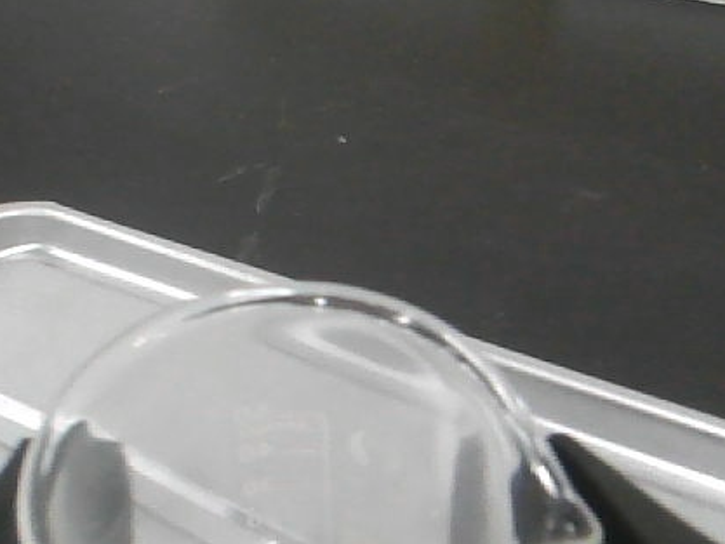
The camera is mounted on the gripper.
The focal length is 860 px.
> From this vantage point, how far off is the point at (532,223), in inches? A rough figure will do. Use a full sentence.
Seen from the camera, the point at (532,223) lies at a depth of 9 in.
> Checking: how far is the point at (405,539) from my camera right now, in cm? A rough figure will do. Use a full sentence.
Seen from the camera, the point at (405,539) lies at a depth of 13 cm.
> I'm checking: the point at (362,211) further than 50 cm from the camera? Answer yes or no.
no
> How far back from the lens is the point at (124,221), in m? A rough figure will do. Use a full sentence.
The estimated depth of the point at (124,221) from the camera is 0.23 m.
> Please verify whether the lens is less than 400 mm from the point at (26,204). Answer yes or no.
yes
